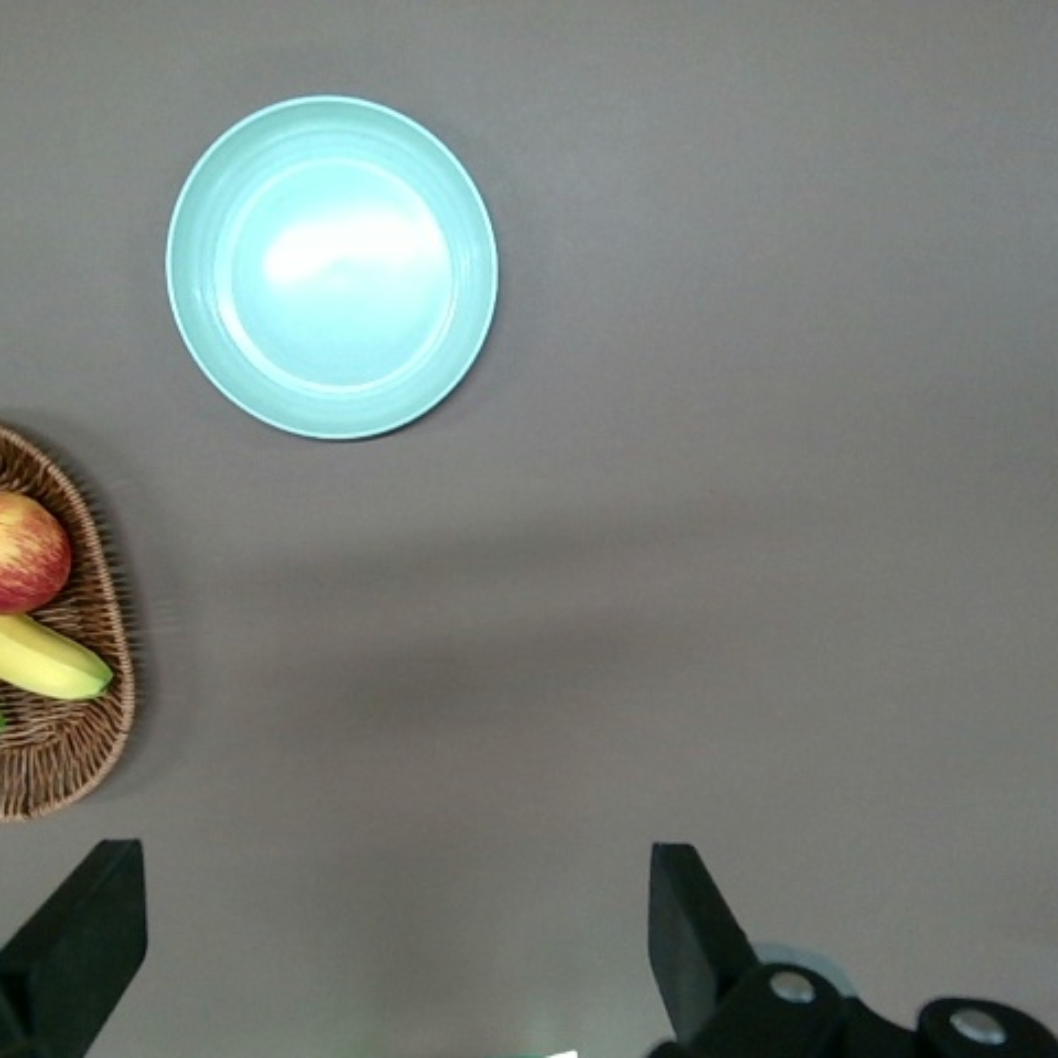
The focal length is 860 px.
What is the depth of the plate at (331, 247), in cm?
50.0
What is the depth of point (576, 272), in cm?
53.4
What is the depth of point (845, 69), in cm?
50.9
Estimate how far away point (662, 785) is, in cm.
60.7
